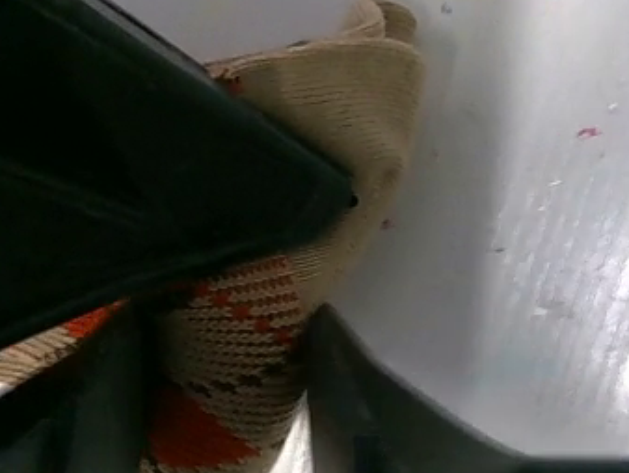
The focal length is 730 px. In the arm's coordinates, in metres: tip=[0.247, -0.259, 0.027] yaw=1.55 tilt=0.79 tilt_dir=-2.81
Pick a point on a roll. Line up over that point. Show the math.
Roll: at (226, 412)
Going straight down, the gripper lands at: (230, 316)
Offset right in the picture ≈ 0.006 m
Offset up in the picture ≈ -0.013 m
Picture right, in the arm's axes = (cos(yaw), sin(yaw)) = (cos(1.55), sin(1.55)) = (0.021, 1.000)
Picture up, in the arm's axes = (-sin(yaw), cos(yaw)) = (-1.000, 0.021)
Move = offset right × picture right + offset up × picture up = 0.006 × (0.021, 1.000) + (-0.013) × (-1.000, 0.021) = (0.013, 0.006) m
New position = tip + move = (0.247, -0.259) + (0.013, 0.006) = (0.260, -0.253) m
Length of the move = √(0.013² + 0.006²) = 0.014 m
Lined up before the move (within 0.02 m)? 0.014 < 0.02, so yes
